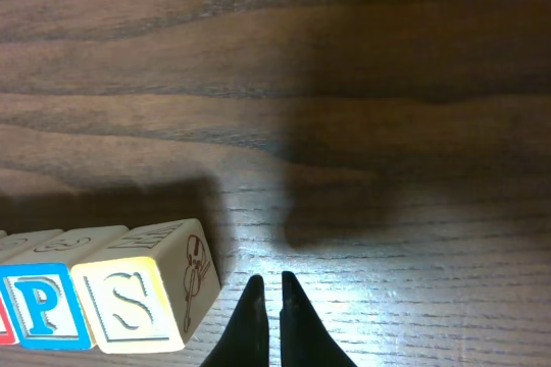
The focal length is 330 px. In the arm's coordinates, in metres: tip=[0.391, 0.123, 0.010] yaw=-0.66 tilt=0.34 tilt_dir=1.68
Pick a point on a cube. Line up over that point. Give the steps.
Cube: pixel (146, 280)
Spot straight below the gripper: (277, 274)
Offset right in the image ≈ -0.030 m
Offset up in the image ≈ 0.009 m
Image right, in the arm's axes = (cos(yaw), sin(yaw)) = (cos(-0.66), sin(-0.66)) = (0.790, -0.613)
Image up, in the arm's axes = (-sin(yaw), cos(yaw)) = (0.613, 0.790)
Move = offset right · image right + offset up · image up = -0.030 · (0.790, -0.613) + 0.009 · (0.613, 0.790) = (-0.018, 0.026) m
Goal = tip + move = (0.391, 0.123) + (-0.018, 0.026) = (0.373, 0.149) m
Distance to move = √((-0.018)² + 0.026²) = 0.032 m
Lined up before moving (within 0.02 m)? 0.032 ≥ 0.02, so no
